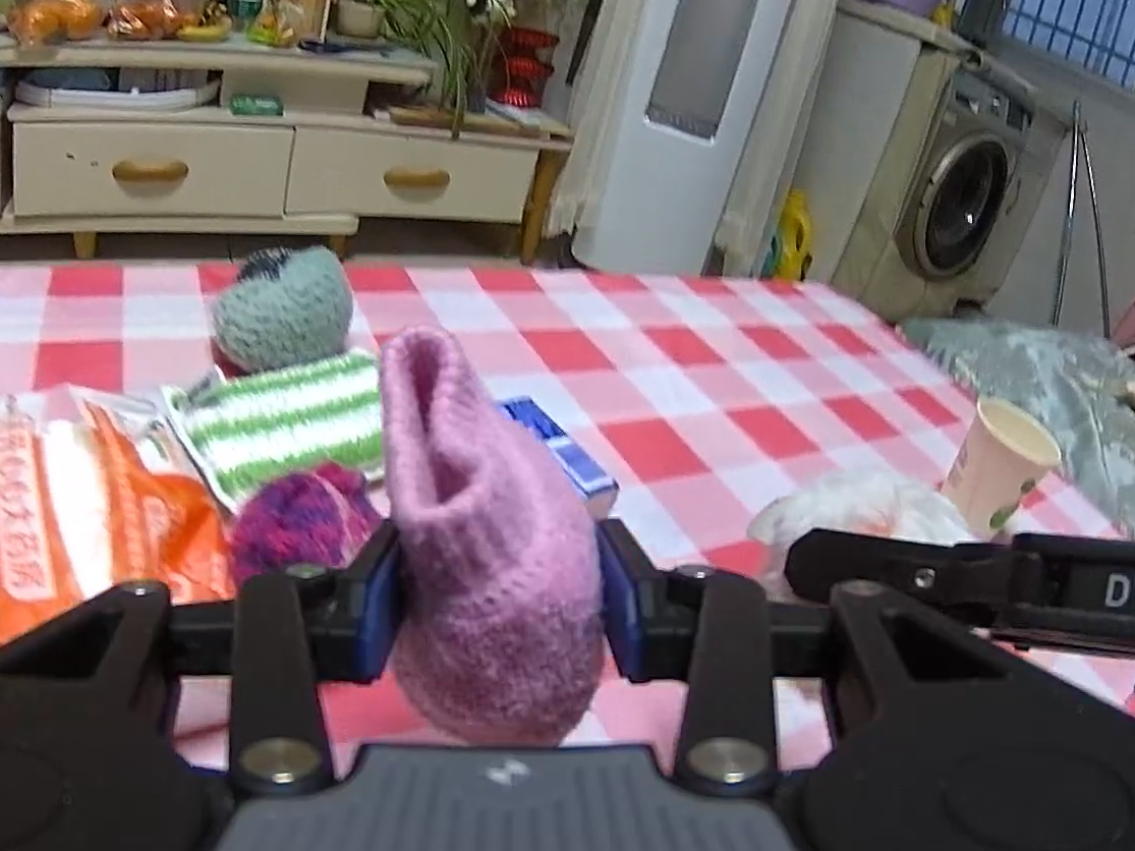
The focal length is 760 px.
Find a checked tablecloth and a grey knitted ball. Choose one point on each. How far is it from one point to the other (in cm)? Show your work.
Checked tablecloth: pixel (714, 379), depth ~ 52.6 cm
Grey knitted ball: pixel (281, 307), depth ~ 37.6 cm
Gap in the image plane ~ 26.4 cm
Depth gap = 52.6 - 37.6 = 15.0 cm
Distance = sqrt(gap in the image plane**2 + depth gap**2) = sqrt(26.4**2 + 15.0**2) = 30.4 cm
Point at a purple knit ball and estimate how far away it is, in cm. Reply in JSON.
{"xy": [301, 526], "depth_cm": 22.8}
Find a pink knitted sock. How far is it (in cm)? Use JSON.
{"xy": [485, 542], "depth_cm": 11.6}
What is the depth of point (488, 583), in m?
0.116
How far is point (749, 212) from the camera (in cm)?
157.6
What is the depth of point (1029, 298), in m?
2.246
